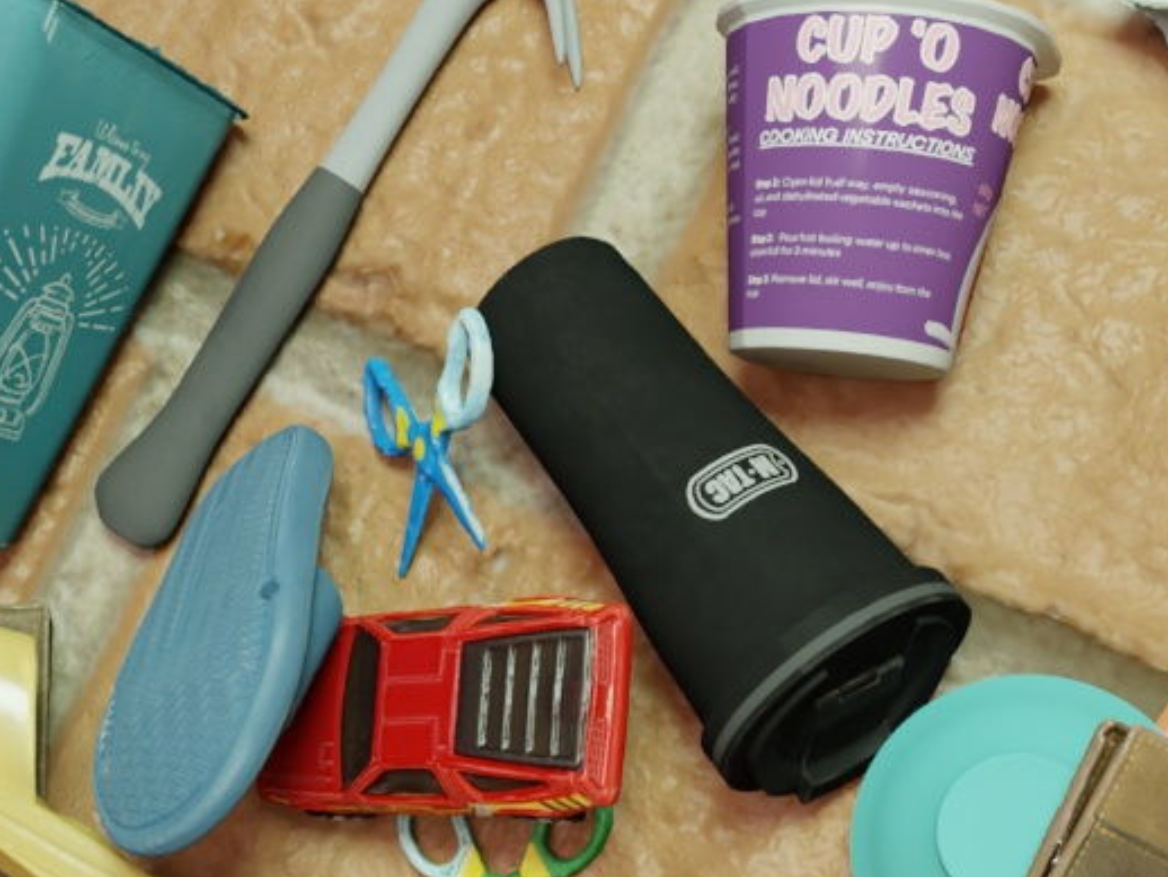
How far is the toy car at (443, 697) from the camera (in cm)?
79.5
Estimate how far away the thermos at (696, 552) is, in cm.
77.2
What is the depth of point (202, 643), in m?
0.78
